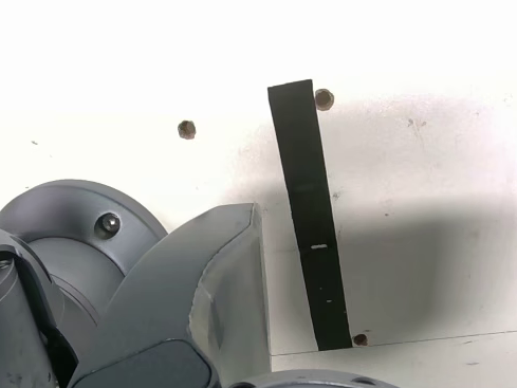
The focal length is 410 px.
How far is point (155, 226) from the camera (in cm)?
21.1
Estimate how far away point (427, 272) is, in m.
0.22
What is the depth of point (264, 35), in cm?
17.3
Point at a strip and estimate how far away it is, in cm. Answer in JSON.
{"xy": [312, 219], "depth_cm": 20.8}
